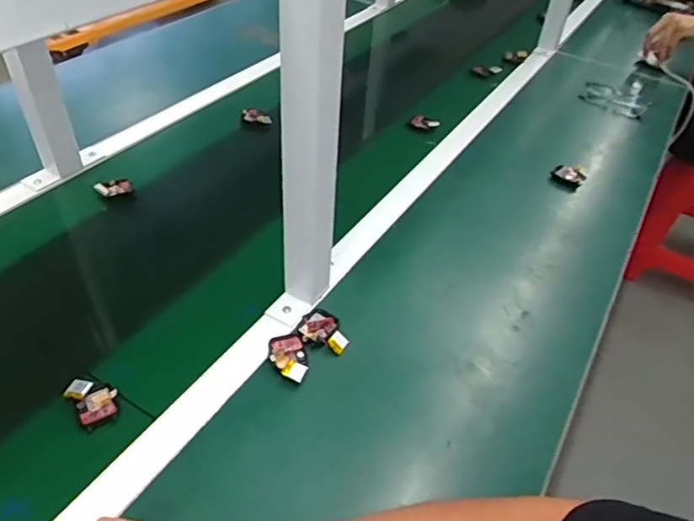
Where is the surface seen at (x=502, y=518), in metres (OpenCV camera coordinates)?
(0.113, 0.188, 0.404)

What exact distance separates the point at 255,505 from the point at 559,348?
0.369 meters

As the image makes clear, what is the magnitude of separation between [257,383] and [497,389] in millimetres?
247

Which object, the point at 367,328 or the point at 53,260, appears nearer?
the point at 367,328

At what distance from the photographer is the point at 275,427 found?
528 mm

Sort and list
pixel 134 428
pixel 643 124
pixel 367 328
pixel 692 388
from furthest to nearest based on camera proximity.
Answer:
pixel 692 388 > pixel 643 124 > pixel 367 328 > pixel 134 428

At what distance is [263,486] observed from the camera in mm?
497

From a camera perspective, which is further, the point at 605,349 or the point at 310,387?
the point at 605,349

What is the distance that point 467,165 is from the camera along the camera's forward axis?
88.8 centimetres

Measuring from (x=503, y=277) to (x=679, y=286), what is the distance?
1.123 m

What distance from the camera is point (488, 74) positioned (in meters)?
1.048

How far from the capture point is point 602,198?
83.3cm

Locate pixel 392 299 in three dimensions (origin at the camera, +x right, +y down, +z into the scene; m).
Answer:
(0.053, 0.046, 0.650)

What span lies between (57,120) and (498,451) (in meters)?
0.681

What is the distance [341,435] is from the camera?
52.5 cm

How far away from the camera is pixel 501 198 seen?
76.4cm

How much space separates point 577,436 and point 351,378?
1.079 meters

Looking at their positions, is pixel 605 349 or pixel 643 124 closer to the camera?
pixel 643 124

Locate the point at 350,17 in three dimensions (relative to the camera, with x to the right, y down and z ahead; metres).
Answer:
(0.009, -0.601, 1.371)

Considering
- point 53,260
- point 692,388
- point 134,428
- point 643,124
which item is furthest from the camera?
point 692,388

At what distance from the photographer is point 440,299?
0.656 m

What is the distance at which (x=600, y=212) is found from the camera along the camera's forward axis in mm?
803

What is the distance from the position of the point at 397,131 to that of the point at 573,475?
1031 millimetres
